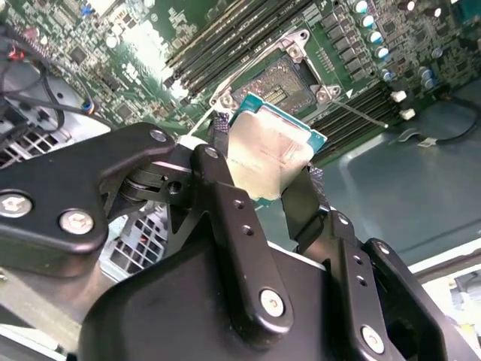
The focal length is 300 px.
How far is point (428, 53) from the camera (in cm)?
24.4
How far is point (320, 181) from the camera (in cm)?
14.4
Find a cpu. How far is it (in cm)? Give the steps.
Pixel: (270, 154)
Opposite edges: (228, 131), (298, 173)
Size in the image = √((298 − 228)² + (173 − 131)²) = 82 px
True size ≈ 4.0 cm
Depth = focal length × true size ÷ size in the image = 300 × 4.0 ÷ 82 = 14.6 cm
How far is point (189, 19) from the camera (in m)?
0.236
